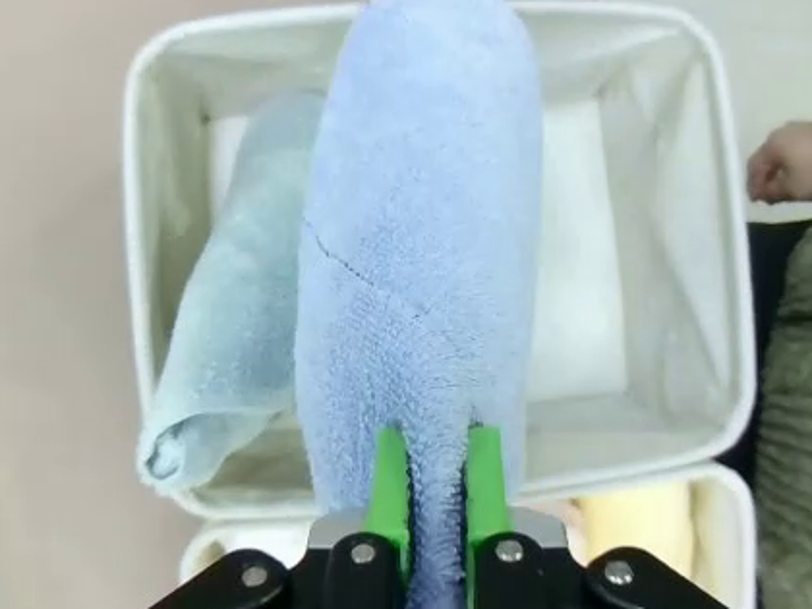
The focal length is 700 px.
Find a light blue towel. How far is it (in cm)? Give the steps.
Pixel: (418, 232)
Edge pixels: (299, 325), (528, 340)
Span in pixels = sqrt((528 - 299)**2 + (340 - 325)**2) = 229 px
Real span ~ 5.6 cm
Distance = focal length * real span / span in pixels = 700 * 5.6 / 229 = 17.1 cm
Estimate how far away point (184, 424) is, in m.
0.23
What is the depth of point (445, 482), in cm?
13.8
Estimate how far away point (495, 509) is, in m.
0.12
